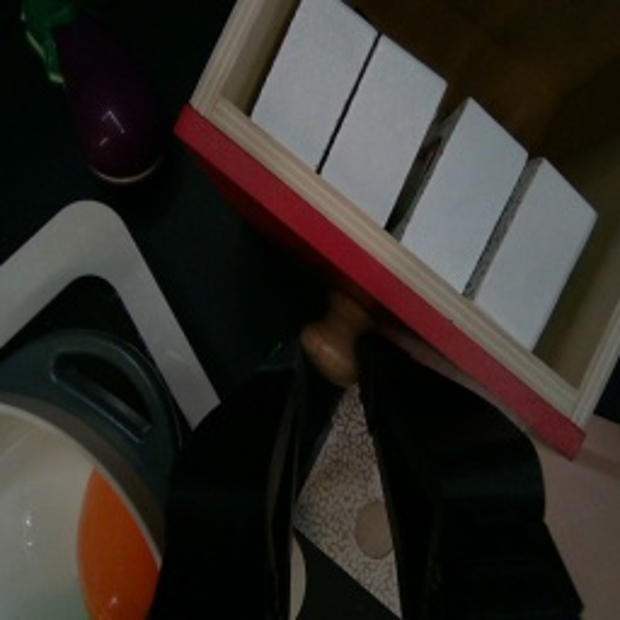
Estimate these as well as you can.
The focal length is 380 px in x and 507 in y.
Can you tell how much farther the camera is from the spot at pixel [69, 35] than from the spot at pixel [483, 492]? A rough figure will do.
~79 mm
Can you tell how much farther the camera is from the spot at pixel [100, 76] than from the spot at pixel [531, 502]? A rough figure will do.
~74 mm
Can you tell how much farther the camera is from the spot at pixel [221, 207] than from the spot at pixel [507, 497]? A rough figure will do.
~98 mm
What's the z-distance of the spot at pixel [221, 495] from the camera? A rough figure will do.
~71 mm
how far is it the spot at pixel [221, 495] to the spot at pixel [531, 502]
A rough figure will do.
~58 mm
